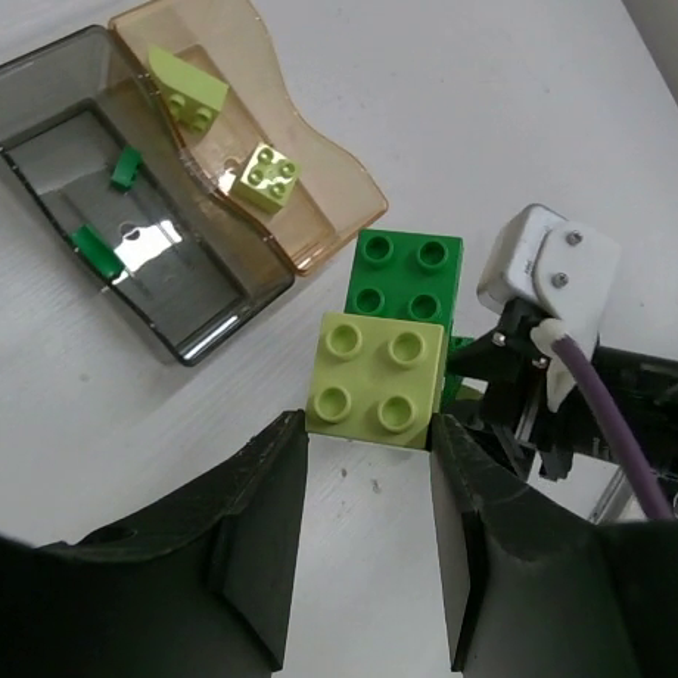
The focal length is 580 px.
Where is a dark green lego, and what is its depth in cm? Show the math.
Pixel: (406, 273)
Edge pixels: (353, 268), (458, 286)
Span in pixels = sqrt((458 - 353)^2 + (286 - 268)^2) = 107 px
Physical span: about 3.1 cm
Depth = focal length * physical span / span in pixels = 580 * 3.1 / 107 = 16.8 cm
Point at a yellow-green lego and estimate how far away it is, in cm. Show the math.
Pixel: (379, 367)
Edge pixels: (314, 369), (438, 388)
Span in pixels = sqrt((438 - 314)^2 + (388 - 369)^2) = 125 px
Physical span: about 3.2 cm
Depth = focal length * physical span / span in pixels = 580 * 3.2 / 125 = 14.8 cm
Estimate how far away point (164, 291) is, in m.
0.347
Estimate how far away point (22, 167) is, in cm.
31.4
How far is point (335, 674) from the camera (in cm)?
38.4
